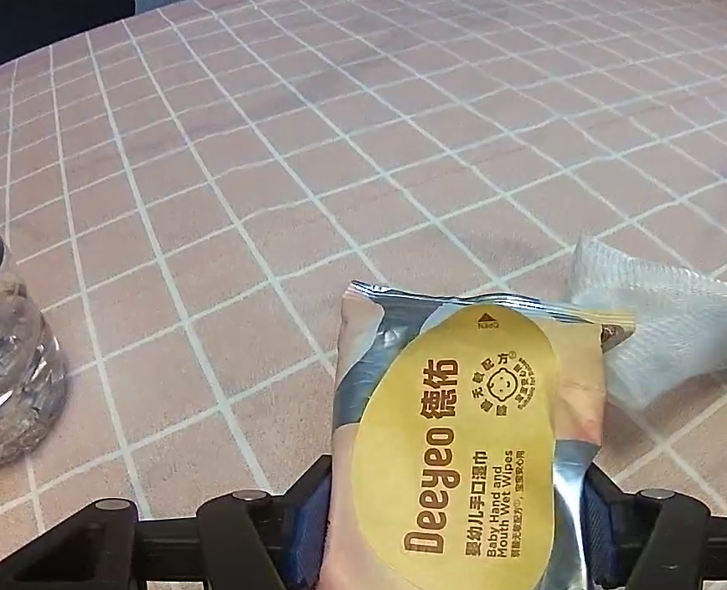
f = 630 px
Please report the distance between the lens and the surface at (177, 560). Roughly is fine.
9 centimetres
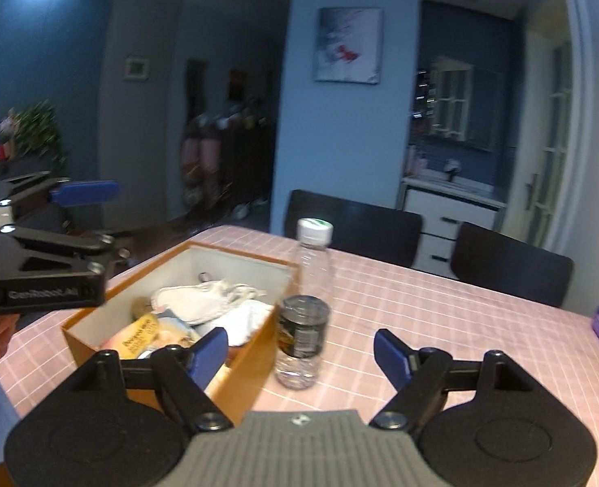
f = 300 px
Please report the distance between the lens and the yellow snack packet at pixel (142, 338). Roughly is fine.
33 centimetres
